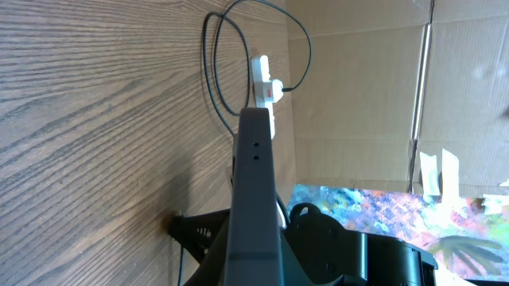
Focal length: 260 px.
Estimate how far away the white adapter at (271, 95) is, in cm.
64.0
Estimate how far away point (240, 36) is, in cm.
53.5
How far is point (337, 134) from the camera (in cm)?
98.9
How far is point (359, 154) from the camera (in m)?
0.988
